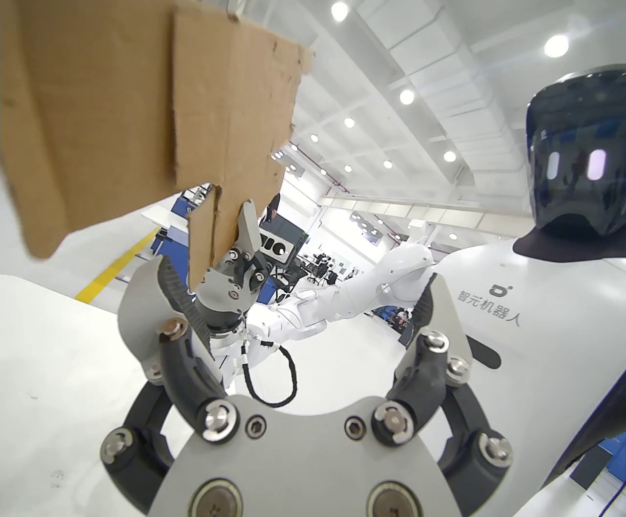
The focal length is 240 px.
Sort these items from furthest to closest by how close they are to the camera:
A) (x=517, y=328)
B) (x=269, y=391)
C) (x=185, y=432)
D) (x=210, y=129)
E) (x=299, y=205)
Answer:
(x=299, y=205)
(x=269, y=391)
(x=185, y=432)
(x=517, y=328)
(x=210, y=129)

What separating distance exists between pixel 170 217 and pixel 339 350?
307.2cm

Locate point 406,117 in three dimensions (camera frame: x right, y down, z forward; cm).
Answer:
(219.4, -316.0, 491.4)

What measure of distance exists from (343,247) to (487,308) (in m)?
6.933

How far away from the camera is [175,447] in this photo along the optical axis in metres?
0.382

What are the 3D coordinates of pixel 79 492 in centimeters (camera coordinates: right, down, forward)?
(-28.2, 28.7, 25.0)

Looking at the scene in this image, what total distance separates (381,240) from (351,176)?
7.170 ft

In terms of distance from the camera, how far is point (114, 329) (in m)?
0.541

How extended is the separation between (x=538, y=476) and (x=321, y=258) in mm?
6621

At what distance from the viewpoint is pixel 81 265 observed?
6.125 feet

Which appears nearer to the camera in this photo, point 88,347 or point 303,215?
point 88,347

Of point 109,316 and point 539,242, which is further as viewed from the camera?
point 109,316

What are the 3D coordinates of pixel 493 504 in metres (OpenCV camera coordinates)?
(0.228, 0.289, 0.243)

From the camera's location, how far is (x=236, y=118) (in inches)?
4.96

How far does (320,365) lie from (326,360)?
0.265 metres

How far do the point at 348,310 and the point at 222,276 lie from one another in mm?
353

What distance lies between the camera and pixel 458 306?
1.017 feet

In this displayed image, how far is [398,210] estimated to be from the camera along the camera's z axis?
21.890ft

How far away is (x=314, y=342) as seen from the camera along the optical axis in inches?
138.73

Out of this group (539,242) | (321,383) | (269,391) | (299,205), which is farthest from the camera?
(299,205)

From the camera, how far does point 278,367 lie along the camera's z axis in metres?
2.307

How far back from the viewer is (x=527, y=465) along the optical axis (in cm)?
22.3
